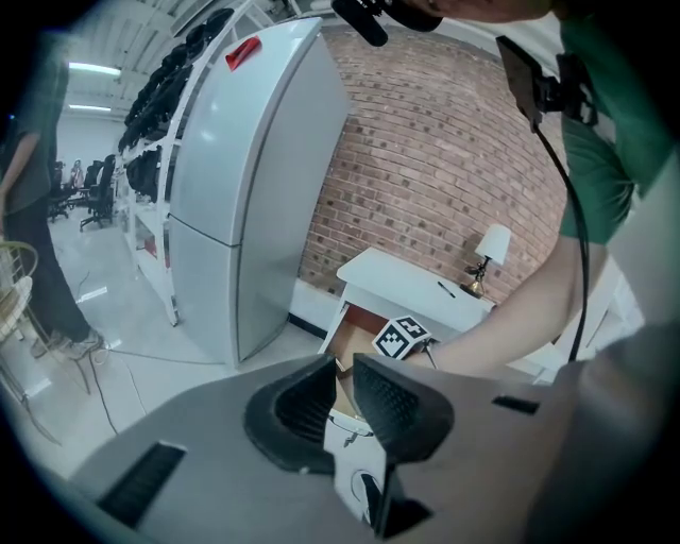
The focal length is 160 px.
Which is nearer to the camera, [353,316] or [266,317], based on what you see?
[353,316]

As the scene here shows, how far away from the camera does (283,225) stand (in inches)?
26.22

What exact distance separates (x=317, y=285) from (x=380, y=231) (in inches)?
21.58

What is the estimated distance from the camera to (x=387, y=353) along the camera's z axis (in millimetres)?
270

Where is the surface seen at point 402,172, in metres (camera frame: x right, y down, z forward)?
(0.328, -0.544, 0.764)

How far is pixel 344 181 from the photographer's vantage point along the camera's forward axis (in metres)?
0.859

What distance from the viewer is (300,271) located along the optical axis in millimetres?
1092

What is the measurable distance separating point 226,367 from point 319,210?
3.449 feet

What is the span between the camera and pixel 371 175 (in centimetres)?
81.2

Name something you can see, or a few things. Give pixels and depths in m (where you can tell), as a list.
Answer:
- tall white fridge (250, 180): 0.397 m
- white printed packet (351, 447)

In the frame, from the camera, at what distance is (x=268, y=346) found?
35.64 inches

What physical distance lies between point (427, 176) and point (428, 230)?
0.965ft

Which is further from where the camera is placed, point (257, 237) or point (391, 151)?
point (391, 151)

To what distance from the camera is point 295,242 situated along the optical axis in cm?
84.0

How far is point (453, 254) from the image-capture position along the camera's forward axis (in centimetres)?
80.4

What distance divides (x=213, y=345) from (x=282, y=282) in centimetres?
51.0

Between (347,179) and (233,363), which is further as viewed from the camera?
(347,179)

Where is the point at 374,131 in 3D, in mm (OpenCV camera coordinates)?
(184, -806, 733)
